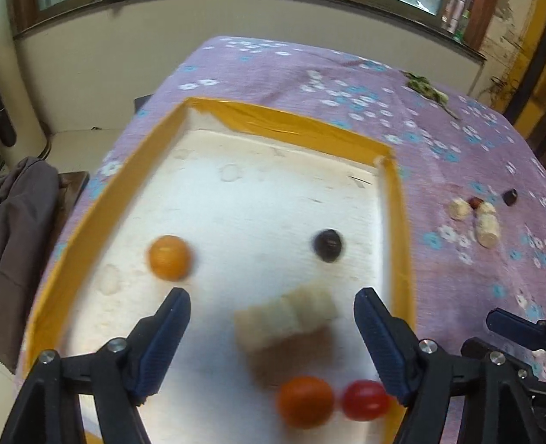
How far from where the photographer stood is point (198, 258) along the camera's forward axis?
194 millimetres

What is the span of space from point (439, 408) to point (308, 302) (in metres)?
0.115

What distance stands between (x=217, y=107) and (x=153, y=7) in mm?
1148

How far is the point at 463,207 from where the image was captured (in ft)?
0.805

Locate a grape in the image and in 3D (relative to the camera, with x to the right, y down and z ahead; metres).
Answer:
[327,244], at (0.042, 0.018, 0.201)

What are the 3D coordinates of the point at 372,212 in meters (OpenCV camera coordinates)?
(0.098, -0.010, 0.249)

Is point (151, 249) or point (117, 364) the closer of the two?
point (117, 364)

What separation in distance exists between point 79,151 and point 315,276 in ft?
5.599

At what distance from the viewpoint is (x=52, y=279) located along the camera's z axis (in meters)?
0.121

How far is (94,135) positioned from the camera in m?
1.374

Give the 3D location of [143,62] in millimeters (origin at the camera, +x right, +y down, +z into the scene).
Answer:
(-660, -815, 1063)

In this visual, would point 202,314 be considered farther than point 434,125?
No

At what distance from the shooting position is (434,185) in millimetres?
287

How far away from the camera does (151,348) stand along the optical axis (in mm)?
72

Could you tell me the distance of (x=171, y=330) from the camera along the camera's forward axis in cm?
8.8

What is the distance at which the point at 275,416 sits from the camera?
0.448ft

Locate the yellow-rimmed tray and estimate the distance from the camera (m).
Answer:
[399,224], 0.205 m

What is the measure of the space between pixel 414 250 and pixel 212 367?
20.2 cm

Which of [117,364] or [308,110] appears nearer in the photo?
[117,364]
